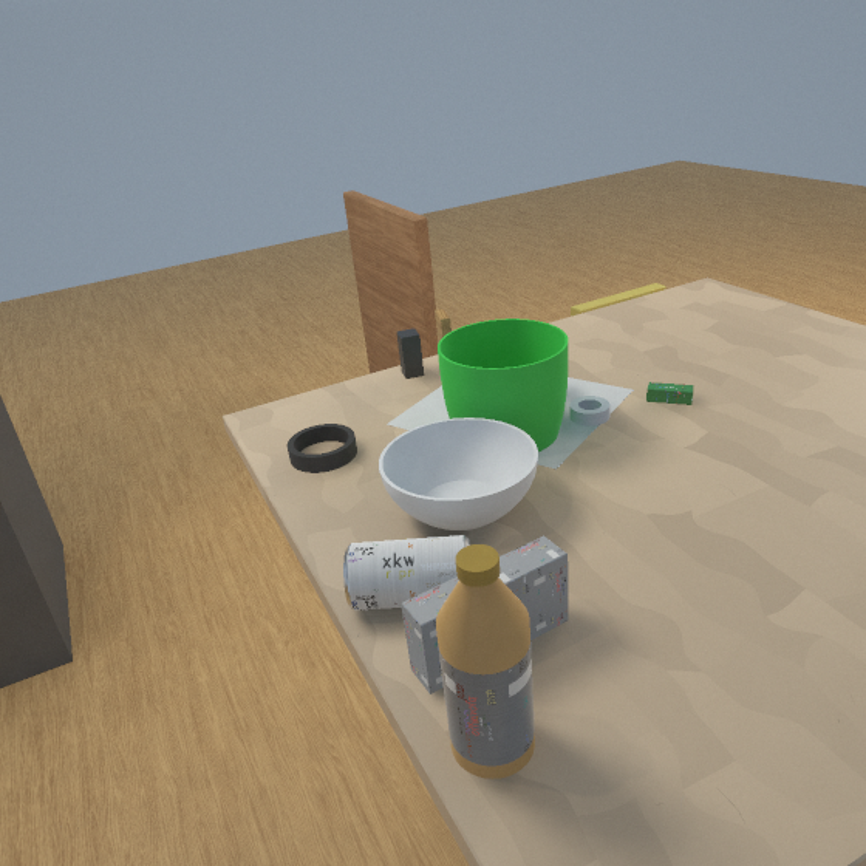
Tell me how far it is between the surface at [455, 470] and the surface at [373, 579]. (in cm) About 26.0 cm.
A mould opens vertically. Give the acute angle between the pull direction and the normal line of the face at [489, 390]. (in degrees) About 89 deg.
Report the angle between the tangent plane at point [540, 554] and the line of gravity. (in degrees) About 90 deg.
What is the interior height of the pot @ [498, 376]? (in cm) About 12.7 cm.
